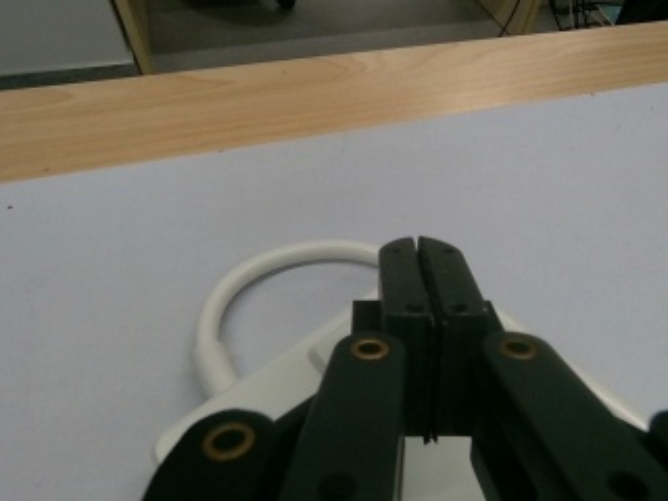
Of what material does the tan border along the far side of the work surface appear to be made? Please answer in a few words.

Wood or wood-effect laminate.

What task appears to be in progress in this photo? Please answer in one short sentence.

A gripper with closed jaws appears to be positioned over a white object with a cord, possibly to manipulate it.

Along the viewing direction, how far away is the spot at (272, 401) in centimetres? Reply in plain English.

It's about 10 centimeters away.

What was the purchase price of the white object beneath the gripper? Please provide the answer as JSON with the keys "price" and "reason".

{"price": null, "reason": "The price cannot be determined from the photo."}

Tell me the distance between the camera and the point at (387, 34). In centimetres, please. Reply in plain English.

145 centimeters, roughly.

